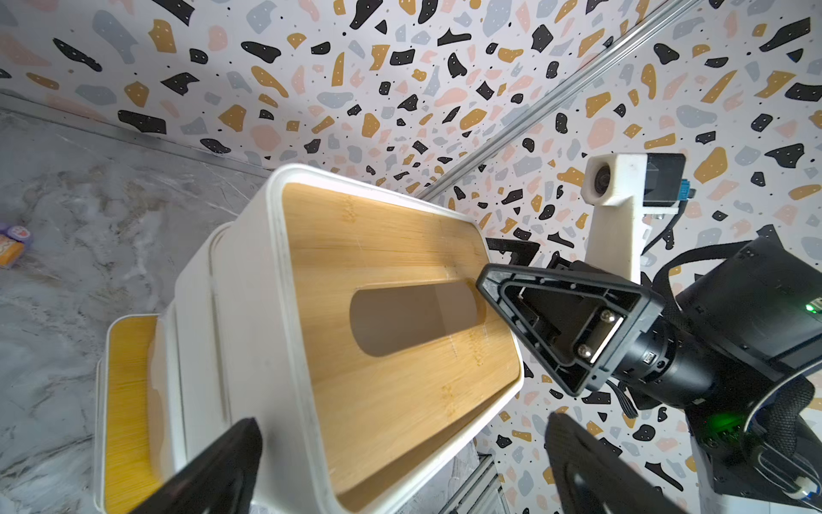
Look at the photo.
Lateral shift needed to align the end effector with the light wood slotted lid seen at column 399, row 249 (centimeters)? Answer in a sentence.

Lining my fingers up with the light wood slotted lid seen at column 399, row 249 takes a sideways move of 0.4 centimeters to the left.

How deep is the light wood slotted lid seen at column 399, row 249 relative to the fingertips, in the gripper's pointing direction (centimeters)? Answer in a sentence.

Only counting the approach direction, the light wood slotted lid seen at column 399, row 249 is forward of the fingertip plane by 8.0 centimeters.

